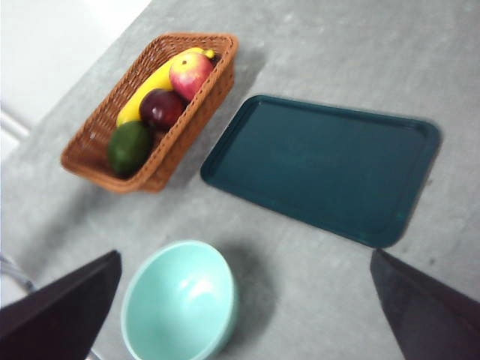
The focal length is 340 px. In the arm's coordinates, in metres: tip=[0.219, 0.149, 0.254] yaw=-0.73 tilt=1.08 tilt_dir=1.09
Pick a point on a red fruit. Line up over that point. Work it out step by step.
Red fruit: at (190, 71)
Spot straight below the gripper: below the image
Error right in the image: about -0.151 m
Error up in the image: about 0.372 m
Image right, in the arm's axes = (cos(yaw), sin(yaw)) = (cos(-0.73), sin(-0.73)) = (0.745, -0.667)
Image up, in the arm's axes = (-sin(yaw), cos(yaw)) = (0.667, 0.745)
Move = error right * image right + error up * image up = -0.151 * (0.745, -0.667) + 0.372 * (0.667, 0.745) = (0.136, 0.378) m
New position = tip + move = (0.219, 0.149) + (0.136, 0.378) = (0.355, 0.527) m
Distance to move = sqrt(0.136^2 + 0.378^2) = 0.402 m
Already lined up (within 0.02 m)? 0.402 >= 0.02, so no
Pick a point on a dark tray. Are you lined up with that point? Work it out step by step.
Dark tray: at (323, 164)
Spot straight below the gripper: below the image
Error right in the image: about 0.005 m
Error up in the image: about 0.211 m
Image right, in the arm's axes = (cos(yaw), sin(yaw)) = (cos(-0.73), sin(-0.73)) = (0.745, -0.667)
Image up, in the arm's axes = (-sin(yaw), cos(yaw)) = (0.667, 0.745)
Move = error right * image right + error up * image up = 0.005 * (0.745, -0.667) + 0.211 * (0.667, 0.745) = (0.144, 0.154) m
New position = tip + move = (0.219, 0.149) + (0.144, 0.154) = (0.363, 0.303) m
Distance to move = sqrt(0.144^2 + 0.154^2) = 0.211 m
Lined up (within 0.02 m)? 0.211 >= 0.02, so no
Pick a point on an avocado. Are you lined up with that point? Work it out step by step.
Avocado: at (129, 147)
Spot straight below the gripper: below the image
Error right in the image: about -0.254 m
Error up in the image: about 0.281 m
Image right, in the arm's axes = (cos(yaw), sin(yaw)) = (cos(-0.73), sin(-0.73)) = (0.745, -0.667)
Image up, in the arm's axes = (-sin(yaw), cos(yaw)) = (0.667, 0.745)
Move = error right * image right + error up * image up = -0.254 * (0.745, -0.667) + 0.281 * (0.667, 0.745) = (-0.002, 0.379) m
New position = tip + move = (0.219, 0.149) + (-0.002, 0.379) = (0.217, 0.528) m
Distance to move = sqrt((-0.002)^2 + 0.379^2) = 0.379 m
Lined up (within 0.02 m)? 0.379 >= 0.02, so no
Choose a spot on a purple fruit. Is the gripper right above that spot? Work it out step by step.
Purple fruit: at (161, 108)
Spot straight below the gripper: below the image
Error right in the image: about -0.199 m
Error up in the image: about 0.328 m
Image right, in the arm's axes = (cos(yaw), sin(yaw)) = (cos(-0.73), sin(-0.73)) = (0.745, -0.667)
Image up, in the arm's axes = (-sin(yaw), cos(yaw)) = (0.667, 0.745)
Move = error right * image right + error up * image up = -0.199 * (0.745, -0.667) + 0.328 * (0.667, 0.745) = (0.071, 0.377) m
New position = tip + move = (0.219, 0.149) + (0.071, 0.377) = (0.290, 0.526) m
Distance to move = sqrt(0.071^2 + 0.377^2) = 0.384 m
Lined up (within 0.02 m)? 0.384 >= 0.02, so no
